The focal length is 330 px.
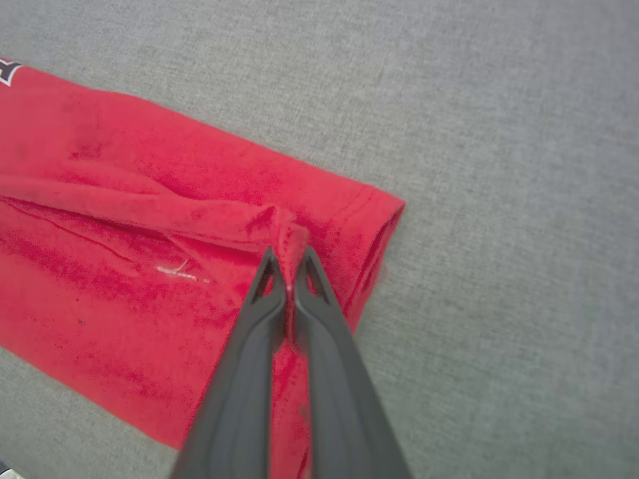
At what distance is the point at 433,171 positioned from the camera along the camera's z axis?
152 millimetres

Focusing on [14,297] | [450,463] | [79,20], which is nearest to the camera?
[450,463]

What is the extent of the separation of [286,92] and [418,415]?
0.521 ft

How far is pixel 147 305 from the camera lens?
145 mm

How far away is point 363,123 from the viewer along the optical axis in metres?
0.16

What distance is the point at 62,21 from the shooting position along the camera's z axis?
19.3 cm

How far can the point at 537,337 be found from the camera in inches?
5.33

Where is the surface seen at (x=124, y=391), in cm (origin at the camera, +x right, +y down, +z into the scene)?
(-9.0, 7.0, 14.0)

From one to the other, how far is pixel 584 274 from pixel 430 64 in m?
0.12

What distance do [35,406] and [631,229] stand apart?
0.945 feet

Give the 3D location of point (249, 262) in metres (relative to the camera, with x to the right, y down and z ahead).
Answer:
(-0.030, 0.010, 0.138)

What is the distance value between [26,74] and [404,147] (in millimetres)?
226

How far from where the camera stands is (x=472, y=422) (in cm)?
13.1

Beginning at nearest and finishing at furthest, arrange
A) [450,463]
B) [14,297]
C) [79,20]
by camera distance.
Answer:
[450,463] < [14,297] < [79,20]

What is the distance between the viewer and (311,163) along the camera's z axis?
0.15 metres

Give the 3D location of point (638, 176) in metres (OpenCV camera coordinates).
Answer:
(0.138, -0.027, 0.149)

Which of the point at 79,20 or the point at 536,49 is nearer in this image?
the point at 536,49

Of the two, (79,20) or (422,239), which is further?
(79,20)

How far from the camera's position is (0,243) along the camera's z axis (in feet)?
0.51

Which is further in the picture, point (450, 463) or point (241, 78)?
point (241, 78)

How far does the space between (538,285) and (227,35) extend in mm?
198

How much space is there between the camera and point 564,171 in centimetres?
15.0

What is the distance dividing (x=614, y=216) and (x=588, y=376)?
2.65 inches
